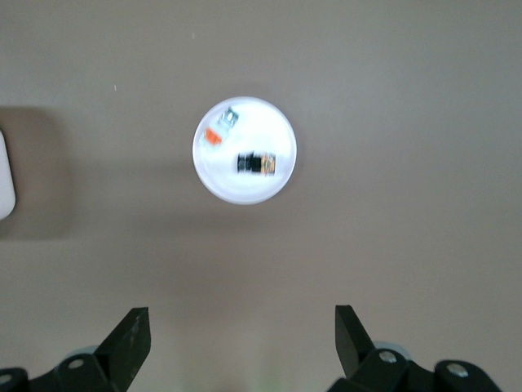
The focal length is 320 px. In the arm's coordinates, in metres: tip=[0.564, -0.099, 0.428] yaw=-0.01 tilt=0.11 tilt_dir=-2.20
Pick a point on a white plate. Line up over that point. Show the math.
White plate: at (262, 130)
Going straight down, the gripper lands at: (269, 183)
Error right in the image ≈ -0.012 m
Error up in the image ≈ 0.095 m
Image right, in the arm's axes = (cos(yaw), sin(yaw)) = (cos(-0.01), sin(-0.01)) = (1.000, -0.010)
Image up, in the arm's axes = (-sin(yaw), cos(yaw)) = (0.010, 1.000)
Move = error right × image right + error up × image up = -0.012 × (1.000, -0.010) + 0.095 × (0.010, 1.000) = (-0.011, 0.095) m
Goal = tip + move = (0.564, -0.099) + (-0.011, 0.095) = (0.553, -0.004) m
Length of the move = √((-0.011)² + 0.095²) = 0.096 m
Lined up to begin with (within 0.02 m)? 0.096 ≥ 0.02, so no
